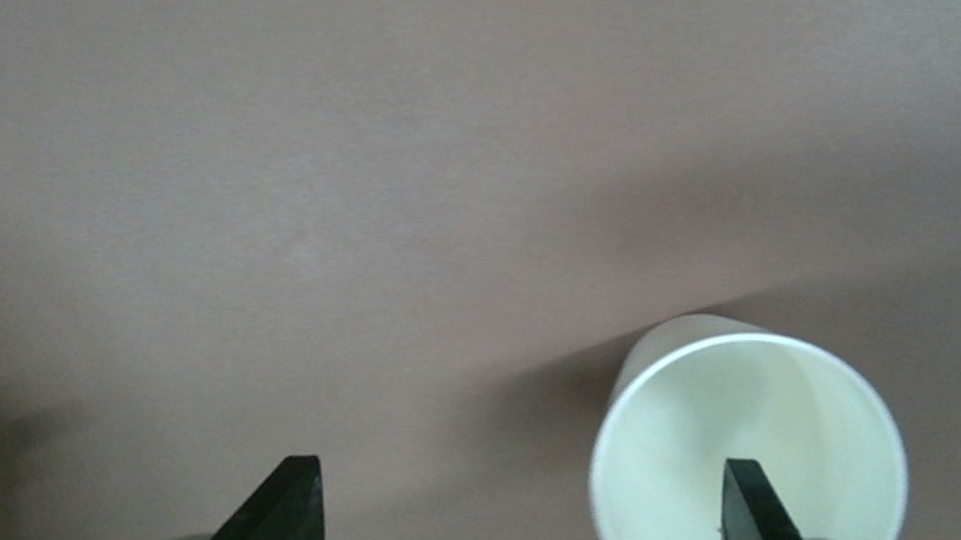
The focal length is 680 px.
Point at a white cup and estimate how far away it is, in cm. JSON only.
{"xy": [712, 390], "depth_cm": 24.7}
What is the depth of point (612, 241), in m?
0.247
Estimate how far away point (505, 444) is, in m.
0.253
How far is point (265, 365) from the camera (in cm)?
25.4
